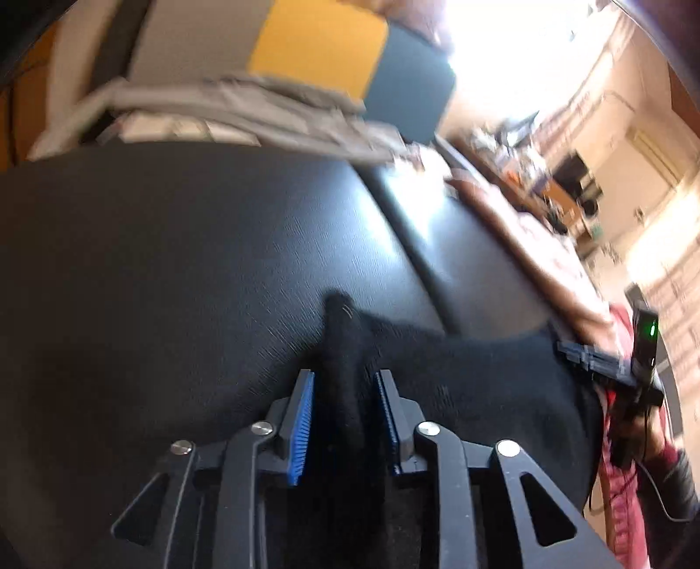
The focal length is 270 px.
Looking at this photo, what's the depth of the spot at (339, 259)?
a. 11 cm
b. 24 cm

b. 24 cm

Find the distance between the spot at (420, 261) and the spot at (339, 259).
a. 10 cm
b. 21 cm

a. 10 cm

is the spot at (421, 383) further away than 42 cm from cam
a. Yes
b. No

b. No

